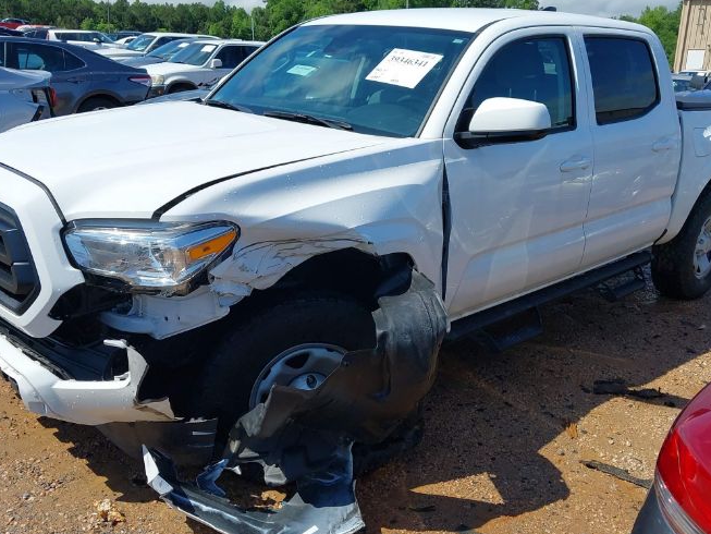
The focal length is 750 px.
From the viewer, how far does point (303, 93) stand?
3823 millimetres

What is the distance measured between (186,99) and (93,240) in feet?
7.39

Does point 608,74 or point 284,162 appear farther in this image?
point 608,74

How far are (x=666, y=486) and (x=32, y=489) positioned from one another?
8.00ft

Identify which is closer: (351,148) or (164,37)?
(351,148)

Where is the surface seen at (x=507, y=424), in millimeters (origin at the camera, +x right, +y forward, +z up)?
(762, 3771, -786)

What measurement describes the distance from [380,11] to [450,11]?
44cm

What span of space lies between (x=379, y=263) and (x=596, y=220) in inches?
65.9

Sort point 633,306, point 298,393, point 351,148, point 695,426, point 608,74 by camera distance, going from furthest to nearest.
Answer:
point 633,306, point 608,74, point 351,148, point 298,393, point 695,426

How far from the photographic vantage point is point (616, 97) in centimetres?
436

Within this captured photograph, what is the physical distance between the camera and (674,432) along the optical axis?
5.88 feet

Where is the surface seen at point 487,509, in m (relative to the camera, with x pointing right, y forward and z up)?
(0.54, 3.09, -0.99)

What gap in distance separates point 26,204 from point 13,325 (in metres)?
0.49

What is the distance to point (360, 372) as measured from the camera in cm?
270

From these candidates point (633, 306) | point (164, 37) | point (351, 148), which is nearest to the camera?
point (351, 148)

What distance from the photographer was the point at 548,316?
17.3 feet

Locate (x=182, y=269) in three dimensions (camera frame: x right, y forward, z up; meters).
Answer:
(-0.58, 2.49, -0.01)

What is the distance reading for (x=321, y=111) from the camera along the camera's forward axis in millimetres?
3624

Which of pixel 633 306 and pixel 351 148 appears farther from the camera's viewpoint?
pixel 633 306

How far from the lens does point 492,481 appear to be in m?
3.28

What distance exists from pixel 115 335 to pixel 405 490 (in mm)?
1369

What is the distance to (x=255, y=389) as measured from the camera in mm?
2838

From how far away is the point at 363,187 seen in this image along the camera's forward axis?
9.71ft
